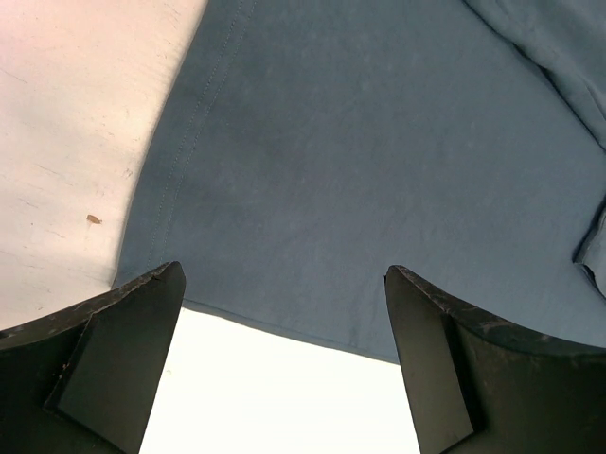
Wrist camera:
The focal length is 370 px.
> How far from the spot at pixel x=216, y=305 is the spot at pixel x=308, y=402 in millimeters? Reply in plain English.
About 116 mm apart.
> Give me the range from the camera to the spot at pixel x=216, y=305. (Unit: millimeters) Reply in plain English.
Roughly 227 mm.
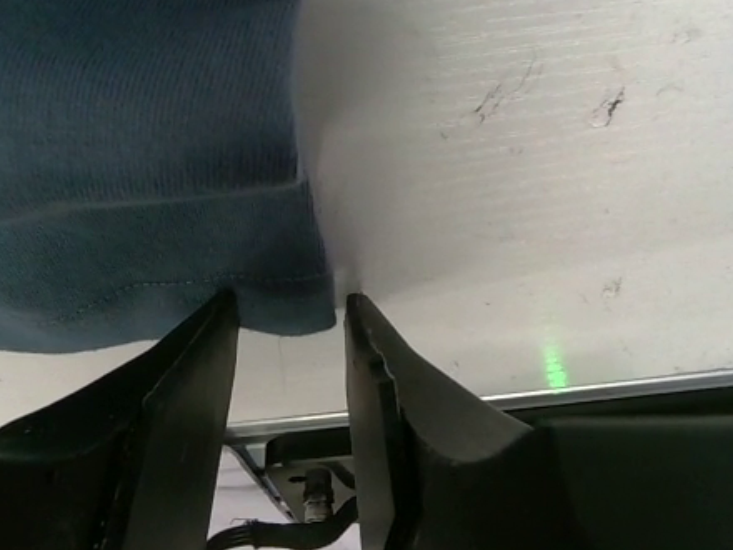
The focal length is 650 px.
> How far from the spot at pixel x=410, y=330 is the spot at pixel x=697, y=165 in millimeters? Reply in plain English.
About 74 mm apart.
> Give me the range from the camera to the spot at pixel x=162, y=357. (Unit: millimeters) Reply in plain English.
Roughly 100 mm.
